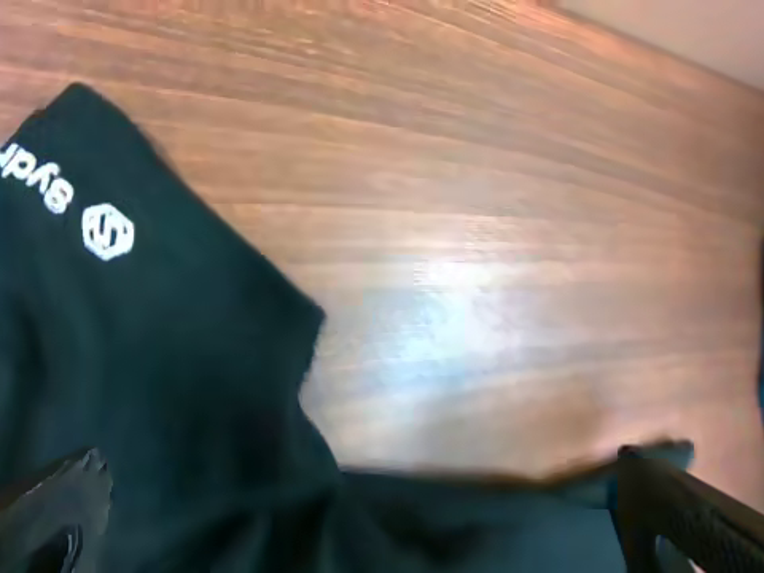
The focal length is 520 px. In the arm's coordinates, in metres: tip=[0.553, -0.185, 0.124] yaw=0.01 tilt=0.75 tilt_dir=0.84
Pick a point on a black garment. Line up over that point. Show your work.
Black garment: pixel (42, 350)
Going straight down, the gripper lands at: (189, 391)
Error right in the image ≈ -0.051 m
Error up in the image ≈ 0.017 m
Image right, in the arm's axes = (cos(yaw), sin(yaw)) = (cos(0.01), sin(0.01)) = (1.000, 0.010)
Image up, in the arm's axes = (-sin(yaw), cos(yaw)) = (-0.010, 1.000)
Move = error right × image right + error up × image up = -0.051 × (1.000, 0.010) + 0.017 × (-0.010, 1.000) = (-0.051, 0.016) m
New position = tip + move = (0.553, -0.185) + (-0.051, 0.016) = (0.502, -0.169) m
Length of the move = √((-0.051)² + 0.016²) = 0.053 m
Lined up to begin with (within 0.02 m)? 0.053 ≥ 0.02, so no
